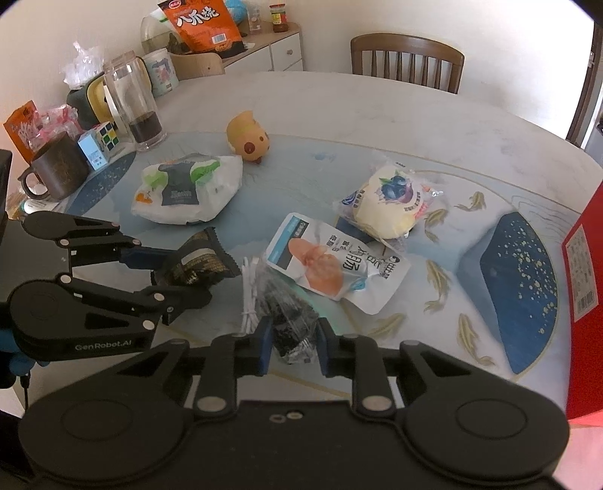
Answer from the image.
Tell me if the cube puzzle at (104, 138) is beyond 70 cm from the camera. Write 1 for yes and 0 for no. 0
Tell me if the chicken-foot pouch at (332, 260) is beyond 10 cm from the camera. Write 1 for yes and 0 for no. 1
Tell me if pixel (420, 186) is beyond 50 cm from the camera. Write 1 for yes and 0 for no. 0
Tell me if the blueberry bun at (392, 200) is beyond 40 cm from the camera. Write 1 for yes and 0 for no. 0
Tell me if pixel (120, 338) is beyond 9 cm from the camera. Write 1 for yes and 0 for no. 1
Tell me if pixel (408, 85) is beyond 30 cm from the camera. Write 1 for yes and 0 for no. 1
